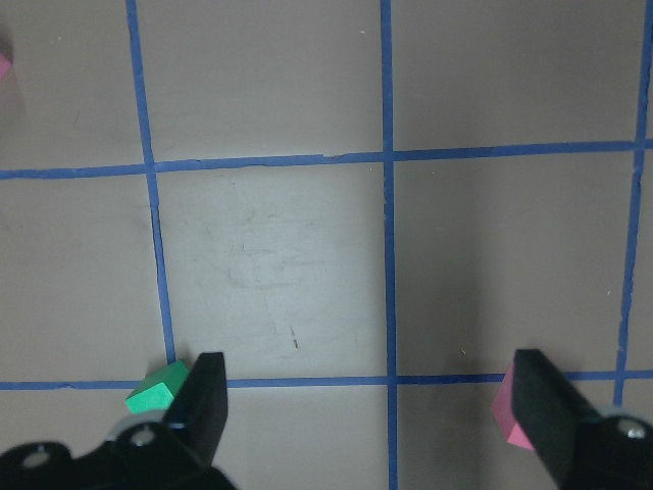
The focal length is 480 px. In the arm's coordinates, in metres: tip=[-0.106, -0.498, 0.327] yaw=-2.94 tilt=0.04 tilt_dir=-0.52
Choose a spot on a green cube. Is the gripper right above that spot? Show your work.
Green cube: pixel (155, 393)
Where the gripper would land: (363, 222)
Offset right in the picture ≈ -0.214 m
Offset up in the picture ≈ -0.171 m
Picture right, in the arm's axes = (cos(yaw), sin(yaw)) = (cos(-2.94), sin(-2.94)) = (-0.980, -0.200)
Picture up, in the arm's axes = (-sin(yaw), cos(yaw)) = (0.200, -0.980)
Move = offset right × picture right + offset up × picture up = -0.214 × (-0.980, -0.200) + (-0.171) × (0.200, -0.980) = (0.176, 0.210) m
Target = tip + move = (-0.106, -0.498) + (0.176, 0.210) = (0.070, -0.288) m
Distance to move = √(0.176² + 0.210²) = 0.274 m
Lined up (within 0.02 m)? 0.274 ≥ 0.02, so no
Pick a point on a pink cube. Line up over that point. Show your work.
Pink cube: pixel (502, 405)
Where the gripper would land: (363, 222)
Offset right in the picture ≈ 0.145 m
Offset up in the picture ≈ -0.191 m
Picture right, in the arm's axes = (cos(yaw), sin(yaw)) = (cos(-2.94), sin(-2.94)) = (-0.980, -0.200)
Picture up, in the arm's axes = (-sin(yaw), cos(yaw)) = (0.200, -0.980)
Move = offset right × picture right + offset up × picture up = 0.145 × (-0.980, -0.200) + (-0.191) × (0.200, -0.980) = (-0.180, 0.158) m
Target = tip + move = (-0.106, -0.498) + (-0.180, 0.158) = (-0.286, -0.340) m
Distance to move = √((-0.180)² + 0.158²) = 0.240 m
Already lined up (within 0.02 m)? 0.240 ≥ 0.02, so no
